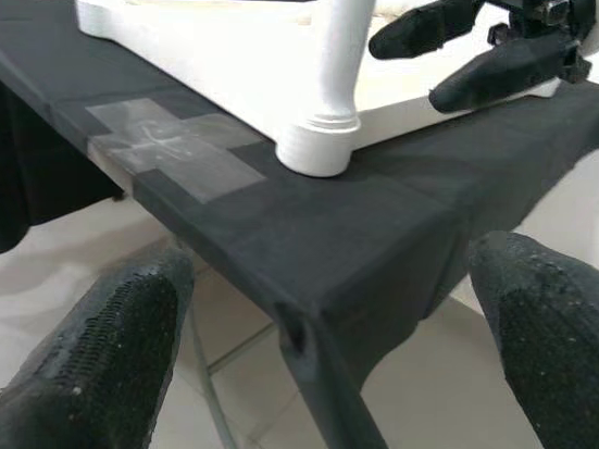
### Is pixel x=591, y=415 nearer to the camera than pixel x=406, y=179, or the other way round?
Pixel x=591, y=415.

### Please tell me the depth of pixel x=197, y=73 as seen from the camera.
Around 0.385 m.

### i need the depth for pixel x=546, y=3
Around 0.237 m.

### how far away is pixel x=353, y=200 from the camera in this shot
Around 0.298 m.

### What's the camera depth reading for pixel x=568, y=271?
Around 0.075 m.

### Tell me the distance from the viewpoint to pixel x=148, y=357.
Around 0.076 m.

